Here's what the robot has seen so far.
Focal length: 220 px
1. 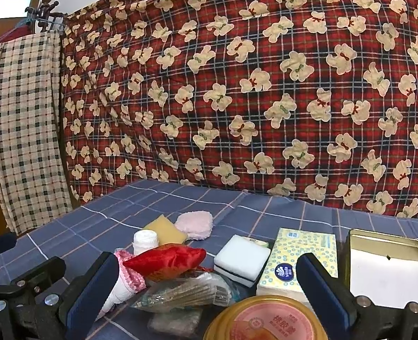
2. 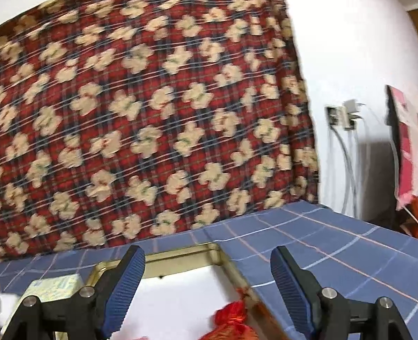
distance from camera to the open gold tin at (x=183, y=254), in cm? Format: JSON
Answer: {"estimate_cm": 31.1}
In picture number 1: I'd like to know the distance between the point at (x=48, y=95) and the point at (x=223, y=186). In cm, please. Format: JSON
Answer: {"estimate_cm": 89.8}
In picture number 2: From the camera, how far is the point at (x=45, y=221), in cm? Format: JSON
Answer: {"estimate_cm": 40.4}
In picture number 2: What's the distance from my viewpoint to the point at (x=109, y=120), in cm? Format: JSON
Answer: {"estimate_cm": 44.8}
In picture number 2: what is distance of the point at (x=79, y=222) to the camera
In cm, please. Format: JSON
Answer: {"estimate_cm": 44.0}
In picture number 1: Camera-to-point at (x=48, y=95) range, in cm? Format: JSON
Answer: {"estimate_cm": 75.1}
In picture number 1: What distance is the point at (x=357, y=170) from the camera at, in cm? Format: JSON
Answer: {"estimate_cm": 42.8}
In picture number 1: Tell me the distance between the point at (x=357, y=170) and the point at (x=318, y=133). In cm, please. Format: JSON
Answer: {"estimate_cm": 13.6}
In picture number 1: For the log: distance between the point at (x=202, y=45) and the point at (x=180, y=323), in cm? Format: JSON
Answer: {"estimate_cm": 58.9}
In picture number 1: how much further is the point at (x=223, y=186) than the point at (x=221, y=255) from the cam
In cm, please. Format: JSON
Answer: {"estimate_cm": 34.2}
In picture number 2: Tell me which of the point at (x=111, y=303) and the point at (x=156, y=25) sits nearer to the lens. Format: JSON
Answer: {"estimate": "point at (x=111, y=303)"}
